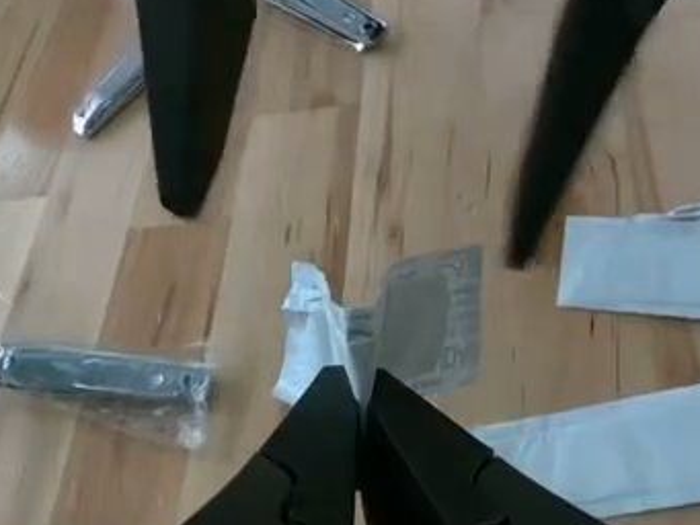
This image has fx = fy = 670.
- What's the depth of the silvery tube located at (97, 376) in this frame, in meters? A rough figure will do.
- 0.21 meters
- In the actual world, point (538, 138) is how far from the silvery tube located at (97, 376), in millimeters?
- 161 millimeters
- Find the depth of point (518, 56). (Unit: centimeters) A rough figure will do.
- 25 centimeters
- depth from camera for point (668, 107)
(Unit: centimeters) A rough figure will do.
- 22 centimeters
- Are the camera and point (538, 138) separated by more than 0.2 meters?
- no
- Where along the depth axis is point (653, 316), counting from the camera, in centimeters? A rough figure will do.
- 19 centimeters
